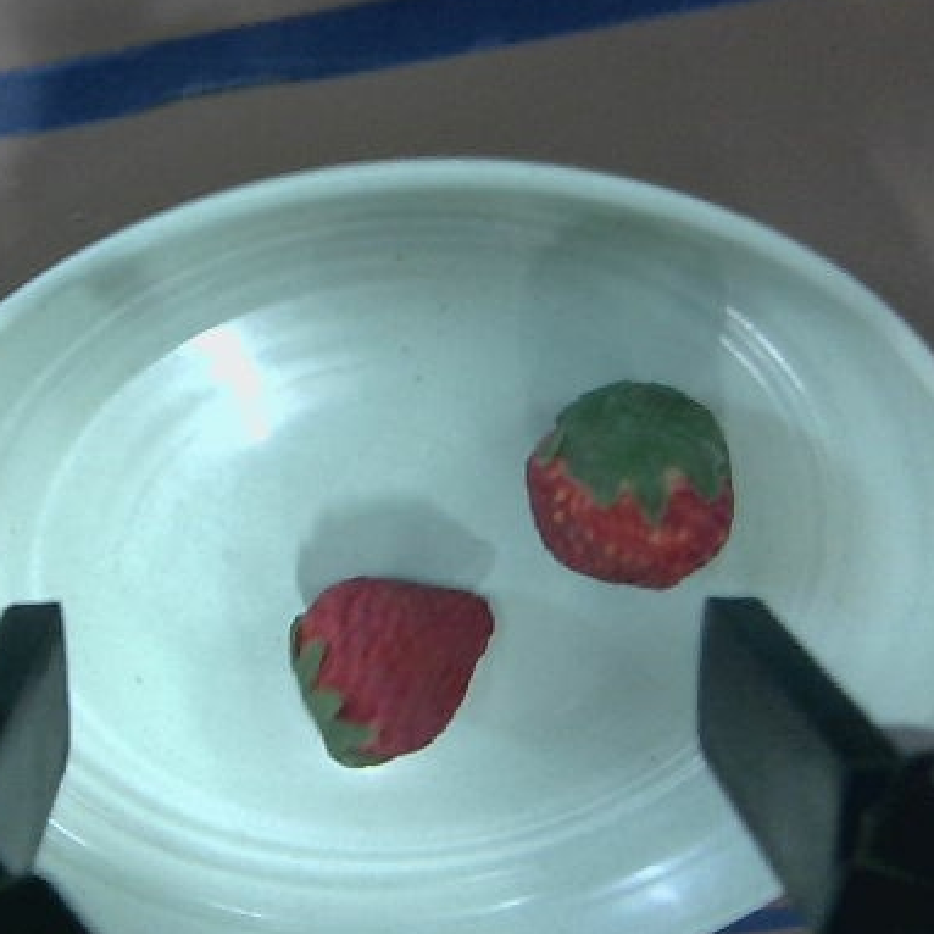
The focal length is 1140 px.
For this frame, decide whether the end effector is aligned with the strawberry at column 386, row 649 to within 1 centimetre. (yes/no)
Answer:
no
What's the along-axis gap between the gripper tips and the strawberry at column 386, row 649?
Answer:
about 36 millimetres
